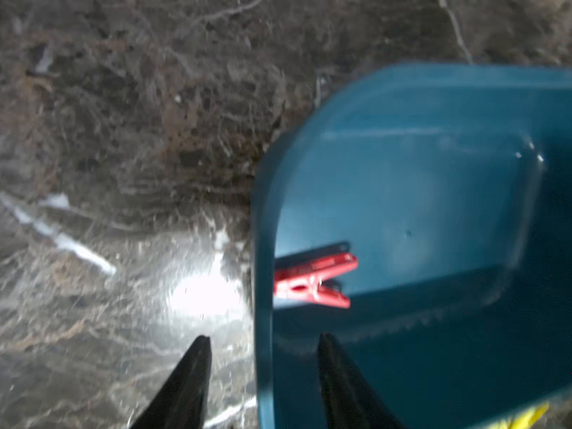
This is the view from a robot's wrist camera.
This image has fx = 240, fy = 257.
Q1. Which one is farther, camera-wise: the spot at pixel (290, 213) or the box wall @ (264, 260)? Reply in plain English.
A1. Of the spot at pixel (290, 213) and the box wall @ (264, 260), the one sitting further away is the spot at pixel (290, 213).

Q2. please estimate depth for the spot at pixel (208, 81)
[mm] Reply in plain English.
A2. The estimated depth of the spot at pixel (208, 81) from the camera is 111 mm.

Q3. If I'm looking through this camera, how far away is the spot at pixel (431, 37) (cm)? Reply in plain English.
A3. The z-distance from the camera to the spot at pixel (431, 37) is 14.7 cm.

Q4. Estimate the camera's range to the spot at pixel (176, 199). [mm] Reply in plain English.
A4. The estimated depth of the spot at pixel (176, 199) from the camera is 120 mm.

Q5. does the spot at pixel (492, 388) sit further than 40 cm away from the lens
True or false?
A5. false

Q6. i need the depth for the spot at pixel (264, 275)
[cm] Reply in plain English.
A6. The spot at pixel (264, 275) has a depth from the camera of 7.4 cm.

